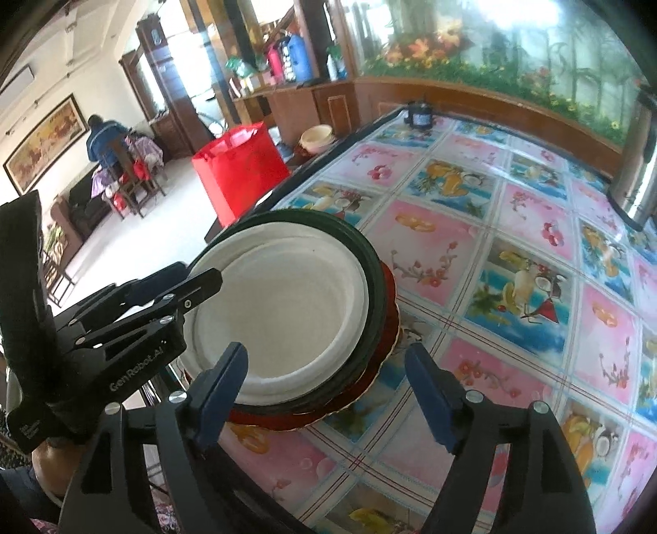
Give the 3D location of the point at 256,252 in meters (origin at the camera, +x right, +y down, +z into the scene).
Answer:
(-0.059, -0.021, 0.209)

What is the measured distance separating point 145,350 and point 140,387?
1.7 centimetres

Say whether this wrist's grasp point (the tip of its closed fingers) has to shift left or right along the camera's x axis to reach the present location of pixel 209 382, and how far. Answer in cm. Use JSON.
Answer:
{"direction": "left", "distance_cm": 4.4}

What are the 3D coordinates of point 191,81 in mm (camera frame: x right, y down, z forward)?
(-2043, -2961, 2537)

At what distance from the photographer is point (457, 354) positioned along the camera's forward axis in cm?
19.4

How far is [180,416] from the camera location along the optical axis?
62mm

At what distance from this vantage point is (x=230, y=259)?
0.675 feet

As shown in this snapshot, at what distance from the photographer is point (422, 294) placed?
9.35 inches

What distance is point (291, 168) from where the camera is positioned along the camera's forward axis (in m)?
0.993

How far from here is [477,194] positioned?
309 millimetres

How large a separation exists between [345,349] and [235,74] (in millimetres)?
2072

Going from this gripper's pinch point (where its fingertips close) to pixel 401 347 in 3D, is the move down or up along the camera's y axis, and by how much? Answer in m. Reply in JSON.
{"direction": "down", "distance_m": 0.025}

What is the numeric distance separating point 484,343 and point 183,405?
0.229 m

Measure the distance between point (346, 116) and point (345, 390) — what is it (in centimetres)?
153.6

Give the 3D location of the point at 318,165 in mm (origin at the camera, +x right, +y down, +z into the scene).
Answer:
(-15, -205, 431)

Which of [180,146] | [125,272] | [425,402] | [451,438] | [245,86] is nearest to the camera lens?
[451,438]

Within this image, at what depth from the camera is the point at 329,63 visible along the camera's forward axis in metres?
1.072

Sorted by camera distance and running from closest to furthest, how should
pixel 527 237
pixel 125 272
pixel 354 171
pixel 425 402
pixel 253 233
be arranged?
pixel 425 402
pixel 253 233
pixel 527 237
pixel 354 171
pixel 125 272

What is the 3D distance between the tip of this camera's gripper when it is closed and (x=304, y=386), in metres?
0.029

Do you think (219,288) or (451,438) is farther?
(219,288)

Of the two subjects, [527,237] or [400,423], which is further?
[527,237]

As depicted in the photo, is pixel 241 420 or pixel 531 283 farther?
pixel 531 283

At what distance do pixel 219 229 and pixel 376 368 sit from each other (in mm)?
840

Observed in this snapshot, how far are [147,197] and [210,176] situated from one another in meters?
2.821

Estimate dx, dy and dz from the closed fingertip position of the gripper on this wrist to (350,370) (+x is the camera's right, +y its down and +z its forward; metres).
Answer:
(0.013, 0.018, 0.012)

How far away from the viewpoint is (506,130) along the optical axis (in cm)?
42.0

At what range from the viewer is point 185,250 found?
1.658 metres
